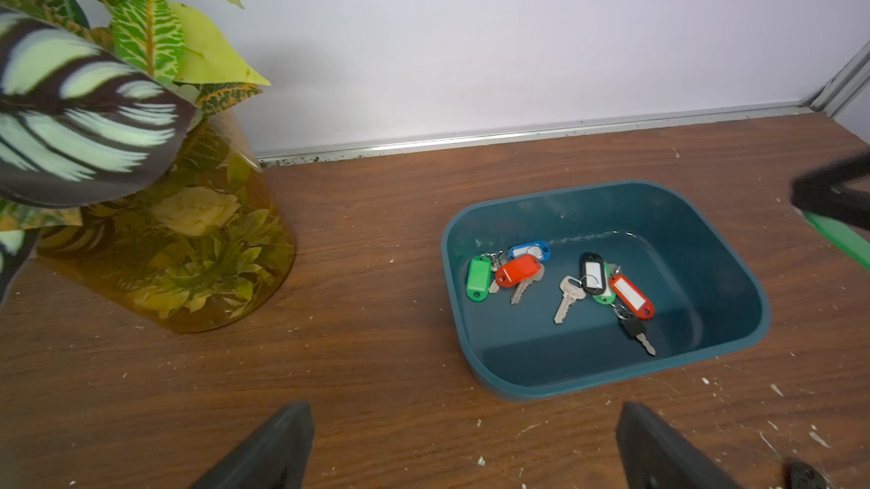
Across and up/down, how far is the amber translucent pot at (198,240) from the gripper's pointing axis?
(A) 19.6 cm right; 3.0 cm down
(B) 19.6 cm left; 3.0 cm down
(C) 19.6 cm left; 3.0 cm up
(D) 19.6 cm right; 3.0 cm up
(B)
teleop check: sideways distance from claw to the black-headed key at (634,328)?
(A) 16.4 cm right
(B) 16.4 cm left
(A)
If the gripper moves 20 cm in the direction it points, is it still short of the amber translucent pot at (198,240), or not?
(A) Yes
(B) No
(B)
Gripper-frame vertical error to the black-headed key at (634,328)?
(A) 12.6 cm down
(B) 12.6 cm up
(A)
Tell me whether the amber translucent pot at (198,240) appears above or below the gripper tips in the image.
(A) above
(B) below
(A)
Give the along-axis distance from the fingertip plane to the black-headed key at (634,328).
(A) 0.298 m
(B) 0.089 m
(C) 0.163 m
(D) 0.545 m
(C)
